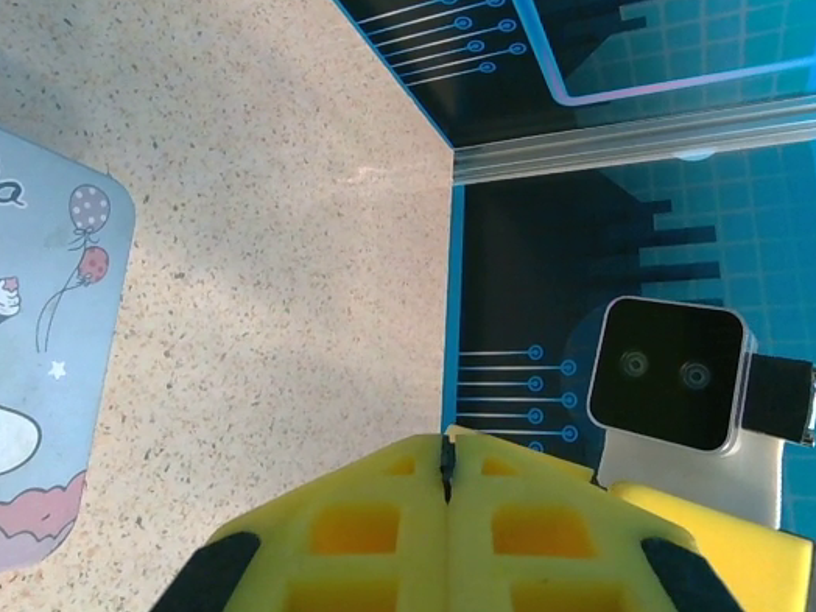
the tin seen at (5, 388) distance along gripper axis:
7.2 cm.
the tin left or right of hand:
Left.
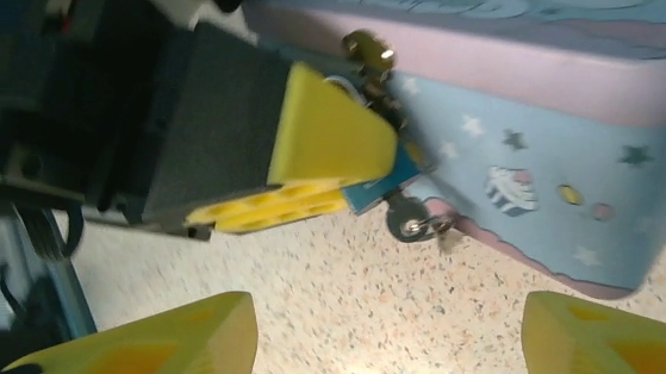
the dark key seen at (410, 223) distance along gripper axis:
4.8 cm.
